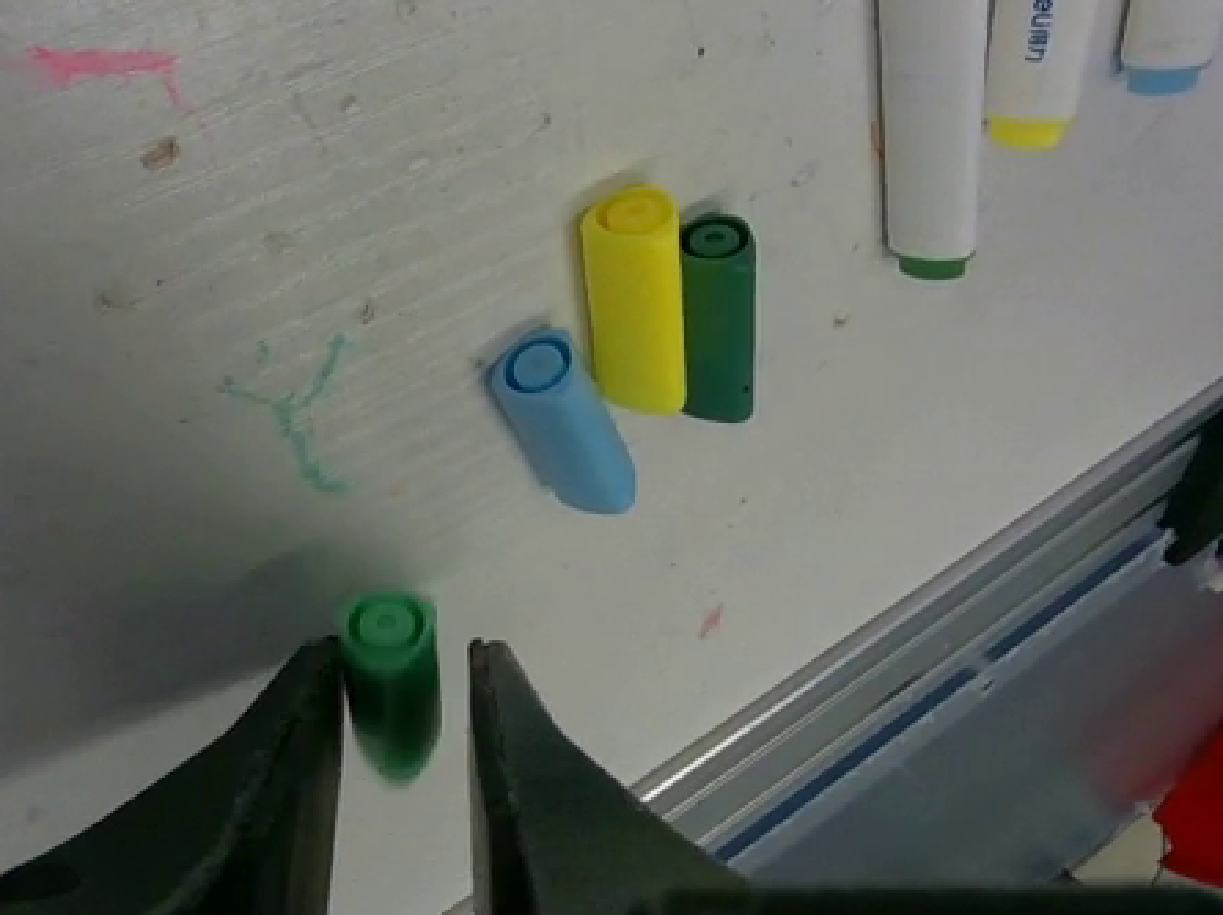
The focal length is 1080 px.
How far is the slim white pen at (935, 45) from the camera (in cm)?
13.4
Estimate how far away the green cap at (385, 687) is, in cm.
14.4
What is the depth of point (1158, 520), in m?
0.36
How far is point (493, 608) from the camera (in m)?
0.17
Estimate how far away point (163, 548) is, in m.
0.13
